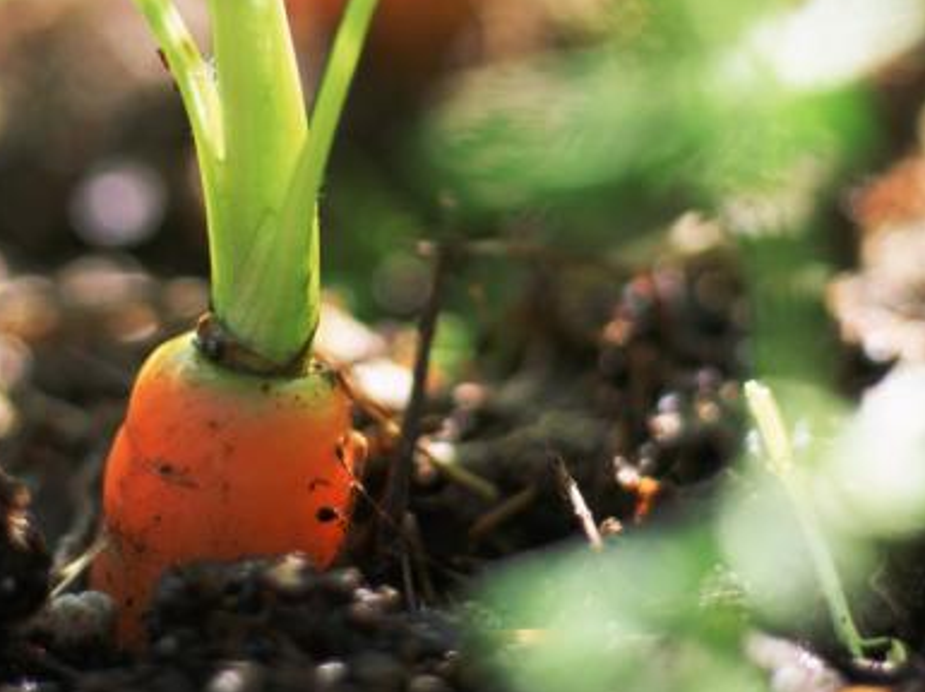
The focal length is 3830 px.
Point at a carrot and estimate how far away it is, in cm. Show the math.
Pixel: (222, 469)
Edge pixels: (92, 561), (344, 383)
Size in pixels = √((344 - 92)² + (561 - 383)²) = 309 px
True size ≈ 2.8 cm
Depth = focal length · true size / size in pixels = 3830 · 2.8 / 309 = 34.7 cm
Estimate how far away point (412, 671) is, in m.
0.326
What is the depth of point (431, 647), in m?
0.330
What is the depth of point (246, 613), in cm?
33.4
